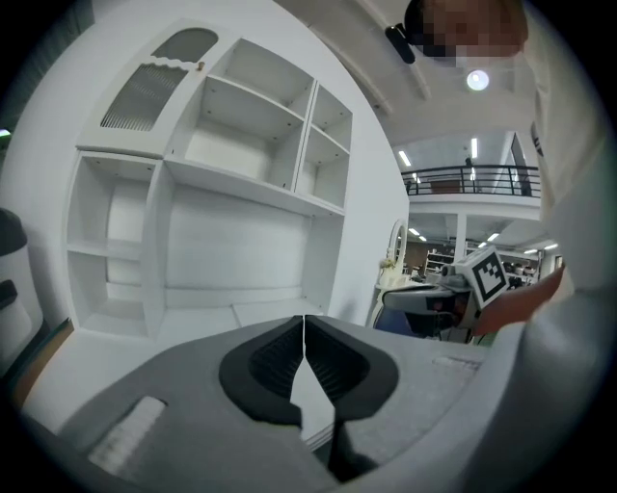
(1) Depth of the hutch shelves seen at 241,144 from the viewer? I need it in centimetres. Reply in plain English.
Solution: I'd estimate 56.2 centimeters.
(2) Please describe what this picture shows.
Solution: A wide-angle view past a gripper's dark fingers shows a white desk with a hutch against a white wall, with a person at the upper right and a large indoor space with a railed upper level in the background.
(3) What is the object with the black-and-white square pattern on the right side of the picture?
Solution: It is a white block bearing a black-and-white fiducial marker.
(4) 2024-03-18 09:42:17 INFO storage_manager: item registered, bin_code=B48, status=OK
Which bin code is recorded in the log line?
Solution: The bin code is B48.
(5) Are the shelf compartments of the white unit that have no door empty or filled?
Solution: The open shelf compartments appear to be empty.
